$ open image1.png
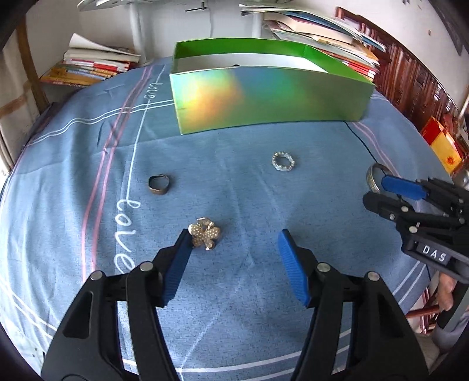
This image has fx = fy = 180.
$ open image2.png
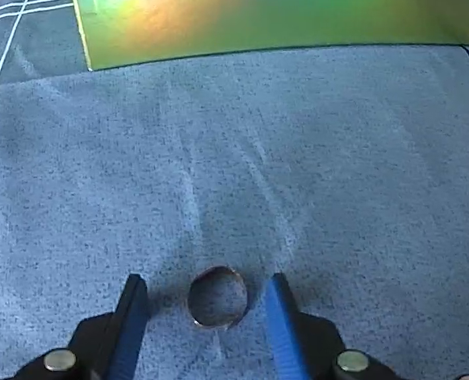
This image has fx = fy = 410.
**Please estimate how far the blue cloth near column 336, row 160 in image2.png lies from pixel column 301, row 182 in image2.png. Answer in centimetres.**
2.1 centimeters.

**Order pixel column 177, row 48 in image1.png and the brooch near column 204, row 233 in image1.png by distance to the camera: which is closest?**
The brooch near column 204, row 233 in image1.png.

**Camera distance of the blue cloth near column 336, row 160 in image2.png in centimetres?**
16.7 centimeters.

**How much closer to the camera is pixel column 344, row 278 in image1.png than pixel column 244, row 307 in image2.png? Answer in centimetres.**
6.1 centimeters.

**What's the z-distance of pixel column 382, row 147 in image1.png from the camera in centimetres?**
20.0 centimeters.

